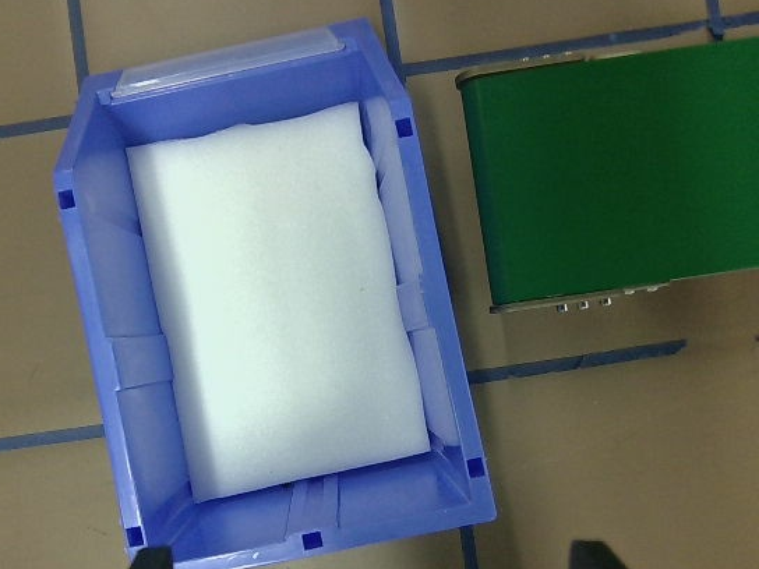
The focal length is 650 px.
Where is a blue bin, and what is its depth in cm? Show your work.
Location: (438, 490)
Endpoints: (219, 70), (316, 554)
Size in the image = sqrt((316 - 219)**2 + (554 - 70)**2) = 494 px
Real size ~ 31.1 cm
Depth = focal length * real size / size in the image = 650 * 31.1 / 494 = 40.9 cm
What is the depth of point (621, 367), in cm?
48.5
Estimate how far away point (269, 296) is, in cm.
45.5
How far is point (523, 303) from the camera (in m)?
0.417
